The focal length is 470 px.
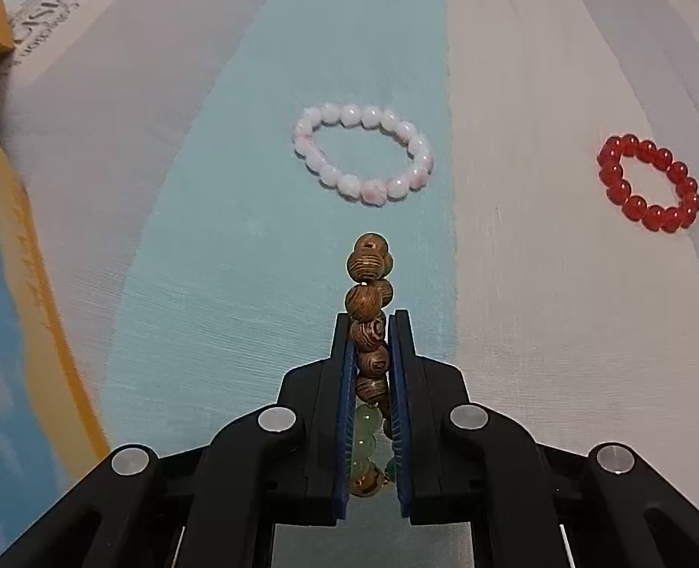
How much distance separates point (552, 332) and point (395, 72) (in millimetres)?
190

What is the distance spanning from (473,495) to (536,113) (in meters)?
0.27

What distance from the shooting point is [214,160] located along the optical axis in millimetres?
237

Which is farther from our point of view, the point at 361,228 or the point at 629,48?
the point at 629,48

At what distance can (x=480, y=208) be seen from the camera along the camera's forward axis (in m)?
0.23

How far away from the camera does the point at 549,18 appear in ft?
1.12

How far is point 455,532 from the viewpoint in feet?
0.53

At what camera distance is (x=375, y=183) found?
222 mm

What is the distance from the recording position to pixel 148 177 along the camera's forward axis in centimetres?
22.9

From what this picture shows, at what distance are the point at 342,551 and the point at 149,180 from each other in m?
0.20

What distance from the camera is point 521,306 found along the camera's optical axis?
0.20 m

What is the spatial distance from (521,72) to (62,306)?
0.32 meters

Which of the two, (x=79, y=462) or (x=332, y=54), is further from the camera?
(x=332, y=54)

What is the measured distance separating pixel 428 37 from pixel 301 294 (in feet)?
0.73

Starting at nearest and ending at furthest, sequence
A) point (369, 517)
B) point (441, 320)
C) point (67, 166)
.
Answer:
point (369, 517) → point (441, 320) → point (67, 166)

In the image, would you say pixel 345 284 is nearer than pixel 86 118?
Yes

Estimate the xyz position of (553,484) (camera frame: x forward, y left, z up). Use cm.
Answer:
(6.8, -3.3, -3.4)

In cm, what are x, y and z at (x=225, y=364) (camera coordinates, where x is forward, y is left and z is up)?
(18.7, 5.0, -3.4)

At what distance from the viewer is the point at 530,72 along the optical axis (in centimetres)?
29.3

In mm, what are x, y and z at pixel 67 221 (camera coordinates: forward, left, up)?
(214, 148, 28)

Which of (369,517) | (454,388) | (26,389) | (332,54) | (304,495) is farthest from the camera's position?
(332,54)

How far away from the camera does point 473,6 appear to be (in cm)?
33.7

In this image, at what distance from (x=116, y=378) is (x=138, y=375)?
1.0 centimetres
